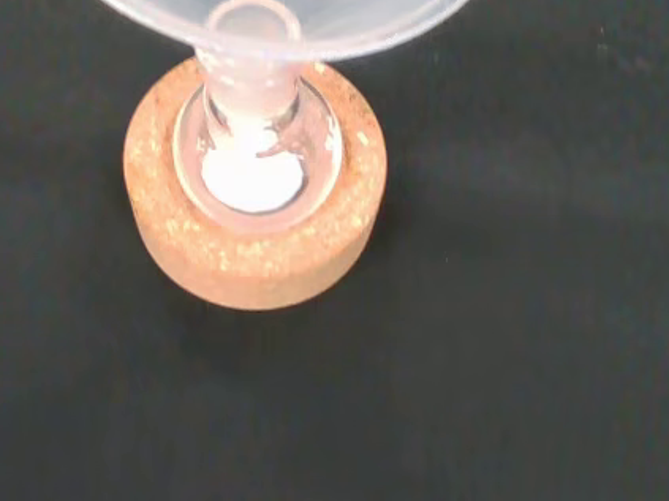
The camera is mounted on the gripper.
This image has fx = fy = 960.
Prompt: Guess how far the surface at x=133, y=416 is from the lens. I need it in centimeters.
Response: 28.7 centimeters

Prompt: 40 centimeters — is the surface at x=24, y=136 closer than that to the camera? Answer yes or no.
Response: yes

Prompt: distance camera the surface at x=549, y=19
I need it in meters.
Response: 0.353 meters

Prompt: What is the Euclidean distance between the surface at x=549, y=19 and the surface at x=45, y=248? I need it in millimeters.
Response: 194 millimeters

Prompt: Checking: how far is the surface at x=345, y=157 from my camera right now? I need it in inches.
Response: 11.5 inches

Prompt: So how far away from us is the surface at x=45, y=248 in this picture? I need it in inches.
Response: 12.0 inches

